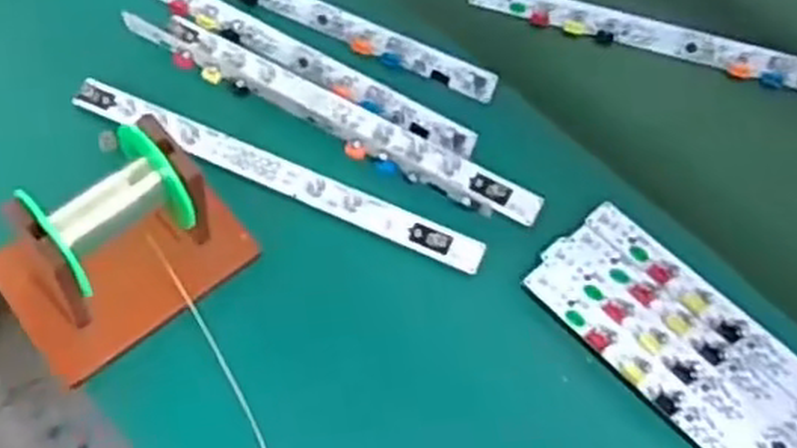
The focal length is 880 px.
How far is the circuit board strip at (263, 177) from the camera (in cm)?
57.6
